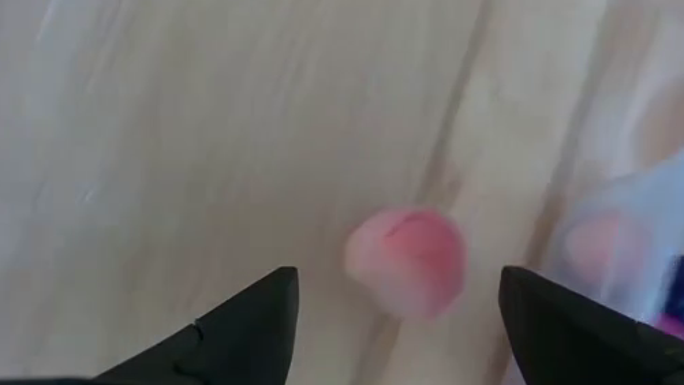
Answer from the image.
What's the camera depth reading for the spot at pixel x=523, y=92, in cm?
14.7
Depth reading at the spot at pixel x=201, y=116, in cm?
11.7
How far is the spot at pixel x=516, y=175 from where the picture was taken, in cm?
14.7
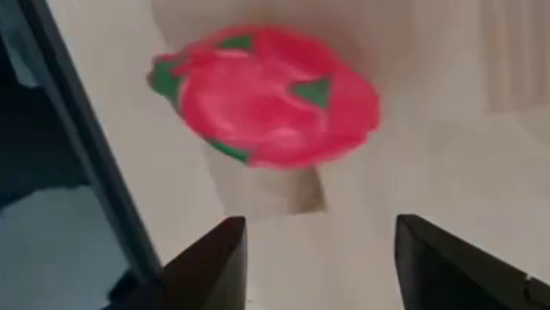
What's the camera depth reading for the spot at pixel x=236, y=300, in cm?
8.8
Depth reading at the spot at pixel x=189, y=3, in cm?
18.2
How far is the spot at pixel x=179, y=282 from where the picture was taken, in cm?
7.2
